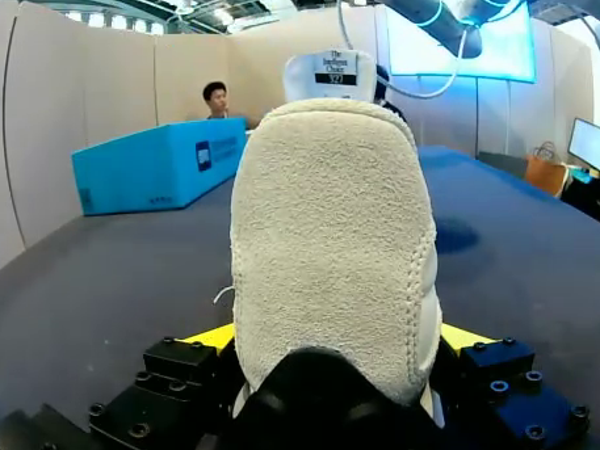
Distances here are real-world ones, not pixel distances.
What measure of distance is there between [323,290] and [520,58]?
2072mm

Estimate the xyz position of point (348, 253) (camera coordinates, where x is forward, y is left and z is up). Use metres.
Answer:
(0.070, -0.012, -0.007)

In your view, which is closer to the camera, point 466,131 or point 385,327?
point 385,327

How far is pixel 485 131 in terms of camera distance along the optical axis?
1.658 metres

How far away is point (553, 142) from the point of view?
1.507 metres

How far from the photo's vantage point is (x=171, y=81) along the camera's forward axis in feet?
6.759

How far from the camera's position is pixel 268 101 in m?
2.398

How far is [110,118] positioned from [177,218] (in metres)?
1.916

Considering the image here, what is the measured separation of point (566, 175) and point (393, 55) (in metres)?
1.428

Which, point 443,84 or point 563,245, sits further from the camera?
point 443,84

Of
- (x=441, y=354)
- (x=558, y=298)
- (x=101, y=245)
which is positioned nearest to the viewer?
(x=441, y=354)

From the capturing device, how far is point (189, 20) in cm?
415.9

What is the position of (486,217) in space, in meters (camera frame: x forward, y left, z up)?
(0.288, -0.229, 0.009)

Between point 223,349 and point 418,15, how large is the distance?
2.067ft

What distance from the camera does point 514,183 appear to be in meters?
0.418

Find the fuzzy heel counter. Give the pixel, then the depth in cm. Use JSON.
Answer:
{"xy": [331, 252], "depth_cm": 7.1}

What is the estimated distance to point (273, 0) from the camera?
388.6 cm

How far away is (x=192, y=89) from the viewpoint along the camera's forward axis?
7.352ft
